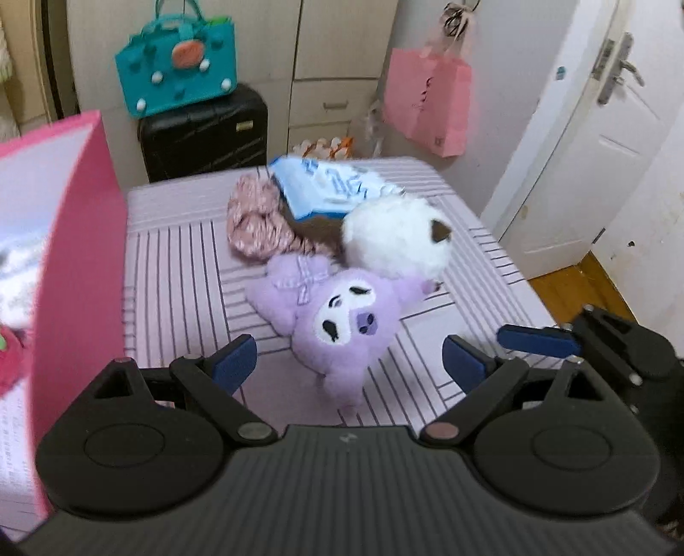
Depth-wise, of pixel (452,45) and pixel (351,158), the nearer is pixel (452,45).
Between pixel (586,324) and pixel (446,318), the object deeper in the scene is pixel (446,318).
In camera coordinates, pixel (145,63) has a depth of 52.6 cm.
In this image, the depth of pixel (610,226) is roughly 115.9 cm.
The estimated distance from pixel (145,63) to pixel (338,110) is 73.4 cm.
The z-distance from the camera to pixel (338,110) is 110.6 cm.
